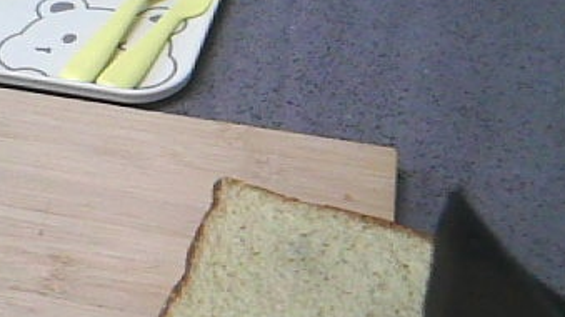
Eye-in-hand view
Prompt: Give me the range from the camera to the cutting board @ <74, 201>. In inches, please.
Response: Estimated at 15.6 in.

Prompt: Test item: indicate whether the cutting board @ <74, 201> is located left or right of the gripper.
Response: Left, that's it.

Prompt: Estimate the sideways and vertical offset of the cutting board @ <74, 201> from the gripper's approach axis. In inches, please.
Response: Shift 2.2 in left and 5.0 in down.

